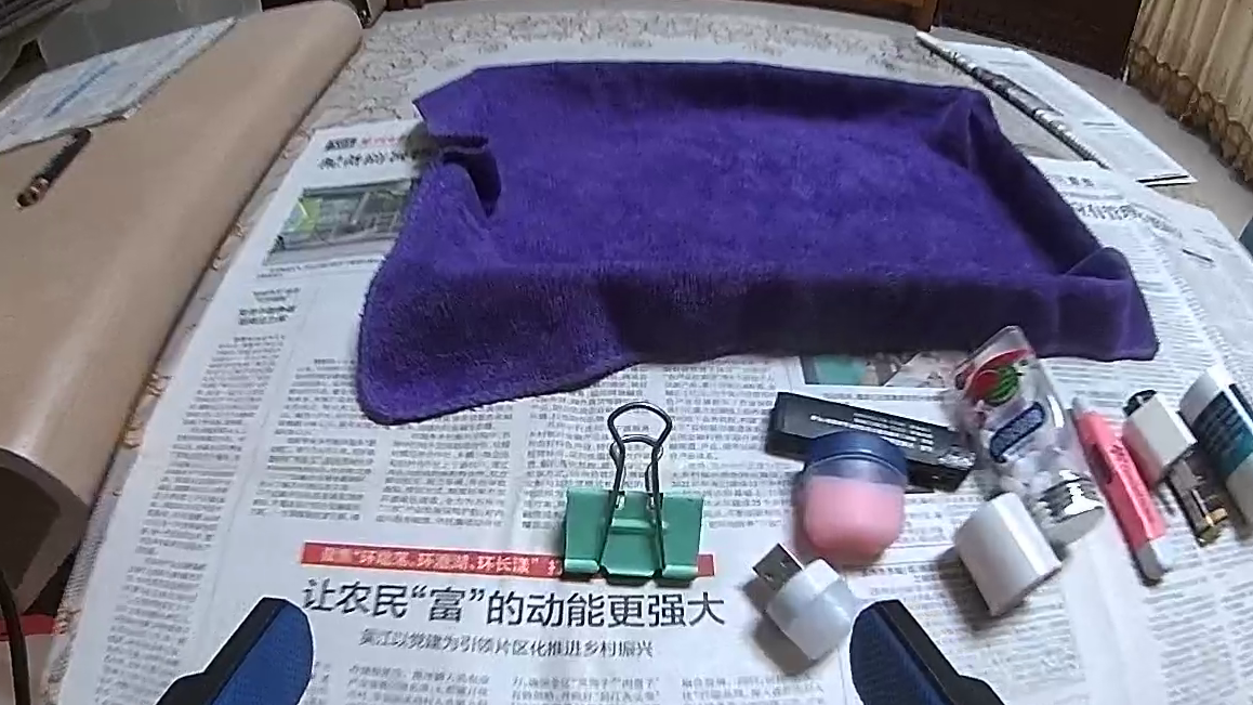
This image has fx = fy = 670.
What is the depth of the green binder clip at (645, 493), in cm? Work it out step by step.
Actual span ~ 4.0 cm
Opposite edges: (567, 489), (697, 496)
Span in the image = sqrt((697 - 567)**2 + (496 - 489)**2) = 130 px
Distance = focal length * actual span / span in the image = 670 * 4.0 / 130 = 20.6 cm
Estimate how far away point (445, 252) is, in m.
0.245
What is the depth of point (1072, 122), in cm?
44.0
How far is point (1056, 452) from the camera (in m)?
0.188
